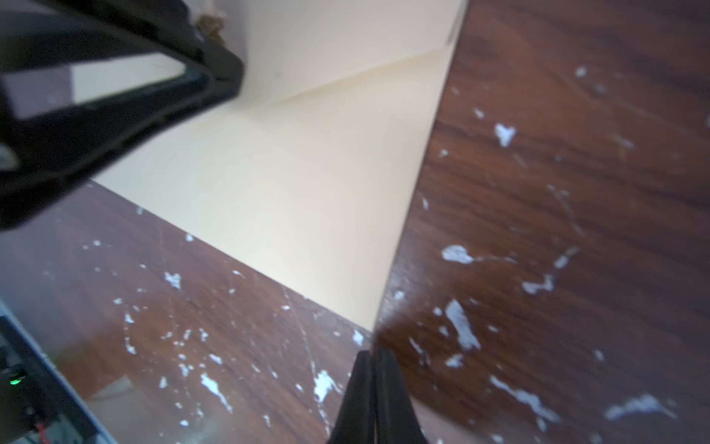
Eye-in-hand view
The estimated depth of point [392, 42] from the camera is 8 cm.
The estimated depth of point [469, 356] from the camera is 9 cm.
The estimated depth of point [347, 421] from the camera is 6 cm.
The estimated depth of point [390, 117] from the camera is 9 cm.
